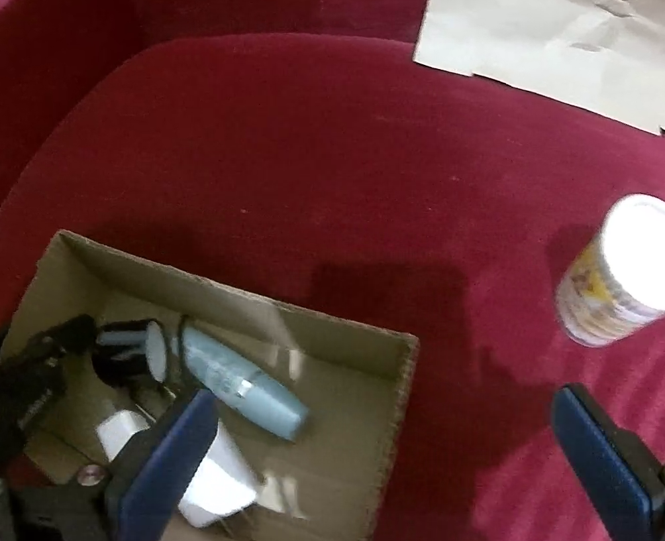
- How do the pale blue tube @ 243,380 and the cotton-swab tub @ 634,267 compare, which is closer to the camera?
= cotton-swab tub
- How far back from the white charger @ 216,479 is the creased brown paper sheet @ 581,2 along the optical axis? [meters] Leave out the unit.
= 0.091
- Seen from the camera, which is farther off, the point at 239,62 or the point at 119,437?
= point at 239,62
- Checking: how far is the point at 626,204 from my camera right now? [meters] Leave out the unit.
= 0.156
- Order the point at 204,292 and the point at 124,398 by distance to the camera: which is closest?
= point at 204,292
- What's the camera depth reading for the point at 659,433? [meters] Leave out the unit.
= 0.173
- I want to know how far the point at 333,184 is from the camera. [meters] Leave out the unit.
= 0.277
